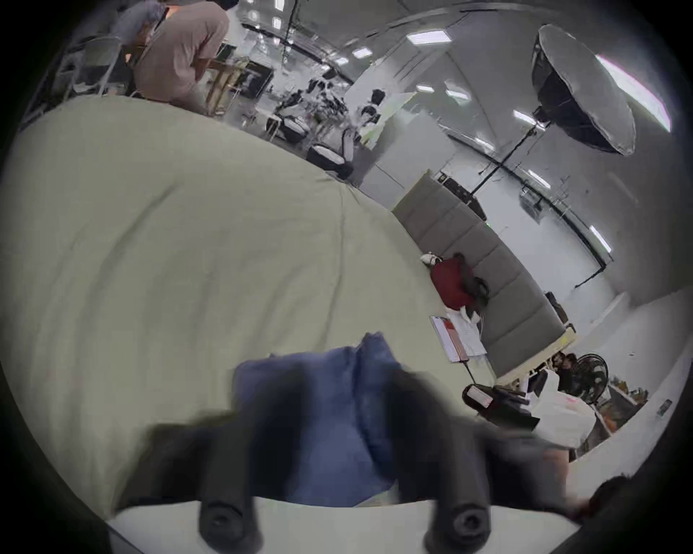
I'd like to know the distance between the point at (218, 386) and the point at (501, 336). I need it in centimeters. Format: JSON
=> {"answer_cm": 91.5}
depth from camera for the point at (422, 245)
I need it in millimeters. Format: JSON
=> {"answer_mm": 1032}
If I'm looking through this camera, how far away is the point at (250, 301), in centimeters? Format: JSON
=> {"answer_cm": 22.8}
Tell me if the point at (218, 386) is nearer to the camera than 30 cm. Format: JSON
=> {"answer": true}
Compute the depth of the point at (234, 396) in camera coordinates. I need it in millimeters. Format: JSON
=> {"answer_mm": 147}
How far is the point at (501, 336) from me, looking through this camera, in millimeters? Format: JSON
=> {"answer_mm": 660}
